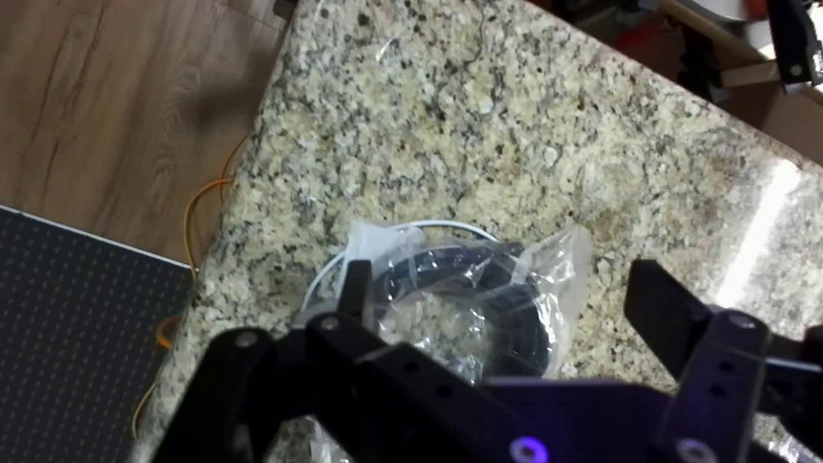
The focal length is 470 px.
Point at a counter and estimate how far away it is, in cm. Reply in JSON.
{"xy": [443, 141], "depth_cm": 29.4}
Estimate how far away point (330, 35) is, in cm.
27.1
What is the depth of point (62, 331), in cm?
104.9
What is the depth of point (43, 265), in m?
1.021
